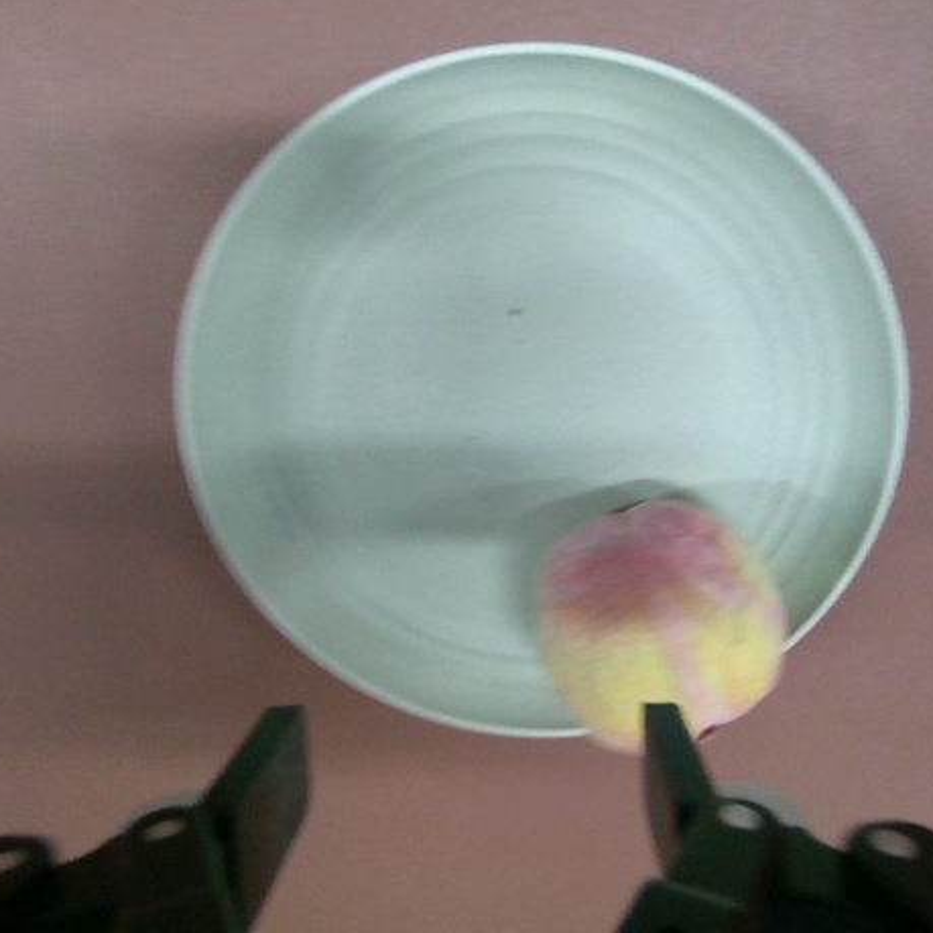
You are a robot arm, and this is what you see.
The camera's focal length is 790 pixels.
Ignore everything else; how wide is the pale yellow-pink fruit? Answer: around 0.070 metres
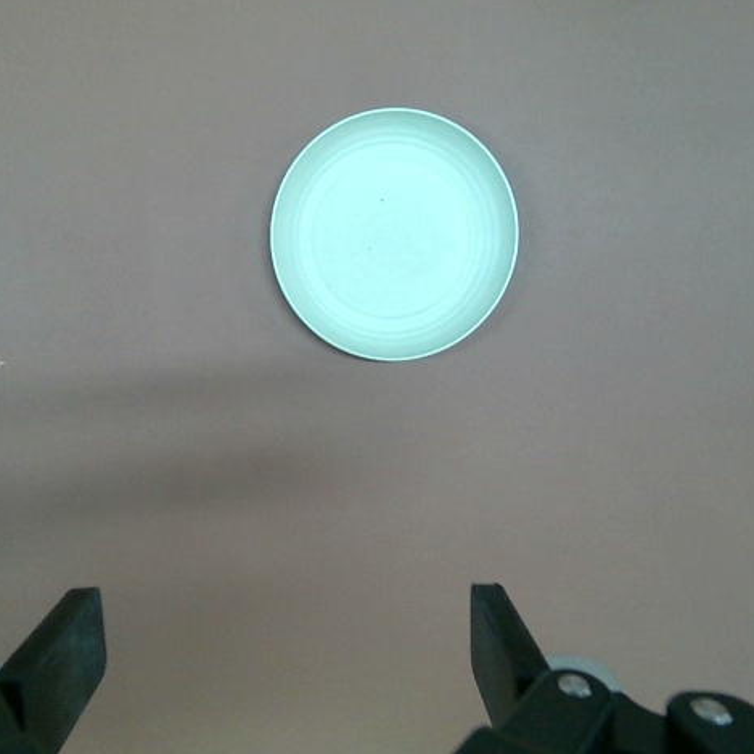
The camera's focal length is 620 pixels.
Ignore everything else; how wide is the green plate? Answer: around 0.228 metres
